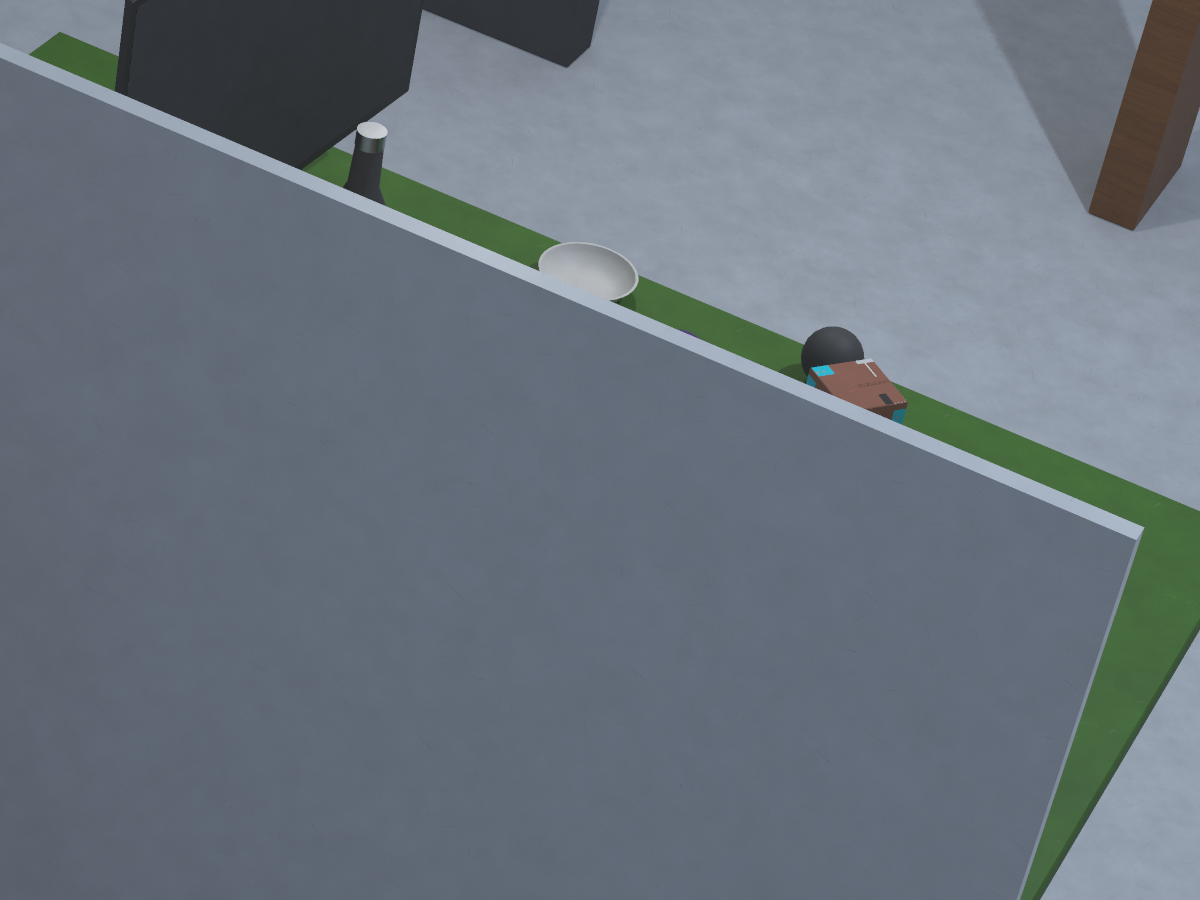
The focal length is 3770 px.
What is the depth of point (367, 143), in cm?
365.2
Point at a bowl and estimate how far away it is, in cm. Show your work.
Location: (590, 269)
Edge pixels: (548, 248), (636, 286)
Size in pixels = sqrt((636 - 548)^2 + (286 - 248)^2) = 96 px
Real size ≈ 10.5 cm
Distance from the camera = focal length * real size / size in pixels = 3770 * 10.5 / 96 = 412.3 cm
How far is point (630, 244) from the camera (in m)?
5.469
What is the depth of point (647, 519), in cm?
314.3
